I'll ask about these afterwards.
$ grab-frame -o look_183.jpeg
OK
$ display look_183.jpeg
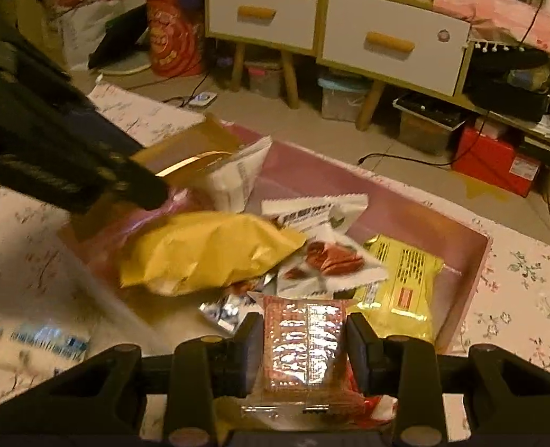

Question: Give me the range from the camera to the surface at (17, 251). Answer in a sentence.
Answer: In camera coordinates, the surface at (17, 251) has a depth of 29.7 cm.

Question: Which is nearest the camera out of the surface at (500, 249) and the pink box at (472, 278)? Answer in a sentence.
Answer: Of the two, the surface at (500, 249) and the pink box at (472, 278), the one nearest the camera is the pink box at (472, 278).

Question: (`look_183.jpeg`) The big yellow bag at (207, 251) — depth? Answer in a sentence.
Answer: The depth of the big yellow bag at (207, 251) is 22.6 cm.

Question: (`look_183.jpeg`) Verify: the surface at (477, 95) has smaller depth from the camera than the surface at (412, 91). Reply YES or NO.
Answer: YES

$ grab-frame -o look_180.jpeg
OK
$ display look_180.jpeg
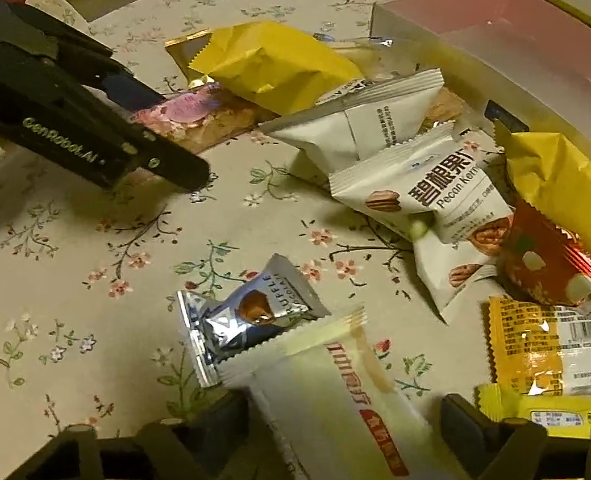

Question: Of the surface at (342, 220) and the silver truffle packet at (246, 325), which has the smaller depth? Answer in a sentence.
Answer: Between the surface at (342, 220) and the silver truffle packet at (246, 325), the one closer to the camera is the silver truffle packet at (246, 325).

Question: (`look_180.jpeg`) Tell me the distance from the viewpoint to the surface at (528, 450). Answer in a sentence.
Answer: From the lens, the surface at (528, 450) is about 7.1 cm away.

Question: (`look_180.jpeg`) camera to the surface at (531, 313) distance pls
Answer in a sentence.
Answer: The surface at (531, 313) lies at roughly 16.3 cm from the camera.

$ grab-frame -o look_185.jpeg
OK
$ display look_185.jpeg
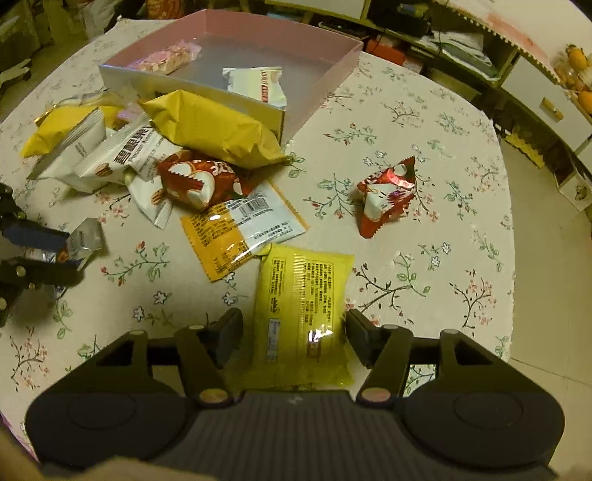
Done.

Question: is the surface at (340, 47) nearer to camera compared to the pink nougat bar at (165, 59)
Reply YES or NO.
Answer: NO

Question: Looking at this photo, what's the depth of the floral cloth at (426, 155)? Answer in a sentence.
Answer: Judging by eye, the floral cloth at (426, 155) is 24.3 cm from the camera.

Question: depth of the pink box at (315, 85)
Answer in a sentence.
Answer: The pink box at (315, 85) lies at roughly 20.0 cm from the camera.

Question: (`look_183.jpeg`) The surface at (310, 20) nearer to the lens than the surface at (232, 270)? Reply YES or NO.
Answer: NO

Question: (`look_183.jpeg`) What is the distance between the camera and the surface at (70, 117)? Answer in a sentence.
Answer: The surface at (70, 117) sits 17.8 cm from the camera.

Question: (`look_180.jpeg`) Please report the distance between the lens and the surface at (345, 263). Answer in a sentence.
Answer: Seen from the camera, the surface at (345, 263) lies at a depth of 19.3 cm.

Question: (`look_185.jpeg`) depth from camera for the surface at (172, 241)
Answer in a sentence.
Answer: The z-distance from the camera to the surface at (172, 241) is 17.6 cm.

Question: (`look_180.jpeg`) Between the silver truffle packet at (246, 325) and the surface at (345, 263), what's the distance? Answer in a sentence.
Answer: The 3D distance between the silver truffle packet at (246, 325) and the surface at (345, 263) comes to 5.7 cm.

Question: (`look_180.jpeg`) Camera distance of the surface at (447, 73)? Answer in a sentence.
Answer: From where the picture was taken, the surface at (447, 73) is about 24.6 cm away.

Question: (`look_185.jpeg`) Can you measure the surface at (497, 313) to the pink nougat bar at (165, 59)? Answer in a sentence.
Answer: The segment joining the surface at (497, 313) and the pink nougat bar at (165, 59) has a length of 42.3 cm.

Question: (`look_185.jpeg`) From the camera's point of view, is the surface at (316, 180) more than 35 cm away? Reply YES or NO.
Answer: NO

